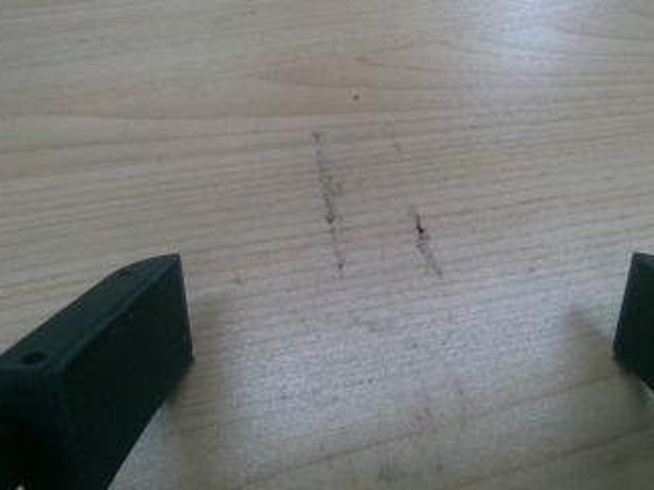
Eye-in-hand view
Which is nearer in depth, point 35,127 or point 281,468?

Point 281,468.

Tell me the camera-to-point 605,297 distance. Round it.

4 in.

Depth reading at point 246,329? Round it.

4 in.

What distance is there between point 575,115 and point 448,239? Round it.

2 in.

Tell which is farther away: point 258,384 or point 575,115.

Point 575,115.

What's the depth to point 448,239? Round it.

4 in.

